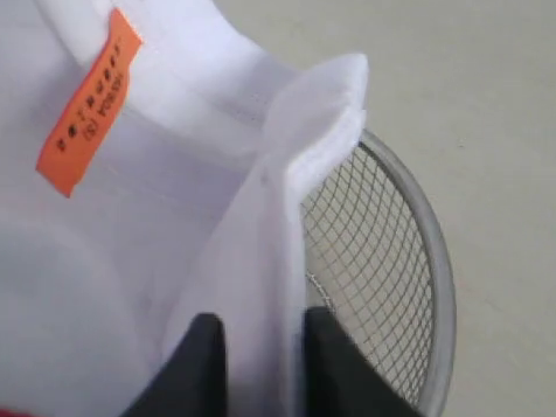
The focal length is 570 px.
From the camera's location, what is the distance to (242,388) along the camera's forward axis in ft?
0.351

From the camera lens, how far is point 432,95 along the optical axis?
30.8 centimetres

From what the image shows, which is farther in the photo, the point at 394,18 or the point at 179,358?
the point at 394,18

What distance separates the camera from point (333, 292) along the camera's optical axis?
0.268 metres

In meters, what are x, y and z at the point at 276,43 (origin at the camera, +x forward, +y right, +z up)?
(0.372, -0.001, 0.107)

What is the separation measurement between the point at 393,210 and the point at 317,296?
5.5cm

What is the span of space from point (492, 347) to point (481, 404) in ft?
0.075

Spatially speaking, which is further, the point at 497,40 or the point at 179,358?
the point at 497,40

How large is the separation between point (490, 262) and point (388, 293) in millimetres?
45

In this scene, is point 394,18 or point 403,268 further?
point 394,18

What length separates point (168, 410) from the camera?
0.080 metres

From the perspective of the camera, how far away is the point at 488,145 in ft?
0.920

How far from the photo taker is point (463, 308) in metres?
0.245

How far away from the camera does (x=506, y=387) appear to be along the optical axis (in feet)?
0.735

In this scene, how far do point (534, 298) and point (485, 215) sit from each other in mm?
43

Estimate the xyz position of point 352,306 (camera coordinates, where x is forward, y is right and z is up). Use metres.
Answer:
(0.261, 0.033, -0.044)

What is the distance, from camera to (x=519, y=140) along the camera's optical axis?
276 mm

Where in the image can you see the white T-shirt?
(5, 270)
